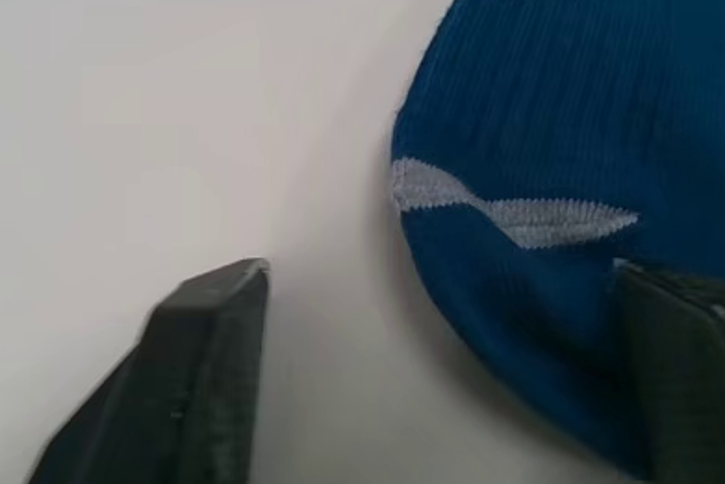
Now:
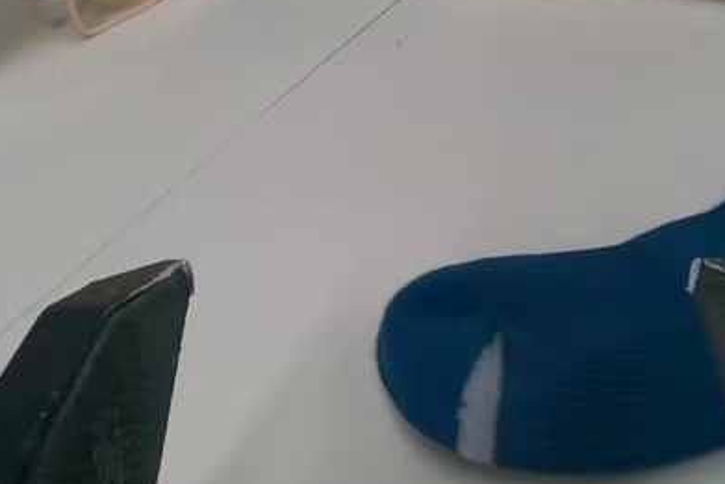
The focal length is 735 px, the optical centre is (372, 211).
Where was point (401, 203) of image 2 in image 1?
out of view
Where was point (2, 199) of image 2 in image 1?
out of view
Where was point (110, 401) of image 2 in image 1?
on the gripper
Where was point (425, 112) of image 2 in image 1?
out of view
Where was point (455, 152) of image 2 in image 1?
out of view
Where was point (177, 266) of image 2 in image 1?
on the gripper
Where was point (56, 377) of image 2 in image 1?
on the gripper
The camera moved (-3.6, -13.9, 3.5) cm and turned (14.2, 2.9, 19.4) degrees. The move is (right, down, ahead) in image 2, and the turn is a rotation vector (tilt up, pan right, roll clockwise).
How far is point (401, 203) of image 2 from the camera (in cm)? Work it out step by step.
In image 1: out of view, so can't triangulate
Estimated depth ~ 25.9 cm
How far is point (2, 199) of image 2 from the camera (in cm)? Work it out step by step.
In image 1: out of view, so can't triangulate
Estimated depth ~ 28.1 cm
